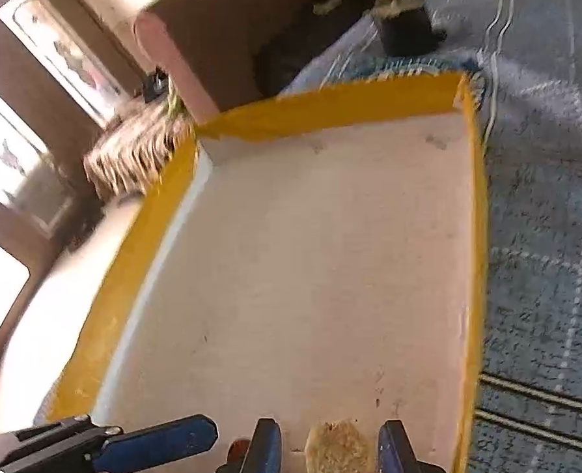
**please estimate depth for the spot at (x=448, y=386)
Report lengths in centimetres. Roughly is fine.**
Roughly 15 centimetres.

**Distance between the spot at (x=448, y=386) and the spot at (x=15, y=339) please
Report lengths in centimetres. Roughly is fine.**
Roughly 302 centimetres.

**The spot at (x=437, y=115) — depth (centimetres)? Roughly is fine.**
27 centimetres.

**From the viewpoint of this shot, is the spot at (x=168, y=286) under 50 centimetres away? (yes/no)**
Yes.

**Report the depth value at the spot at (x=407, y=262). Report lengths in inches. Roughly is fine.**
8 inches or so.

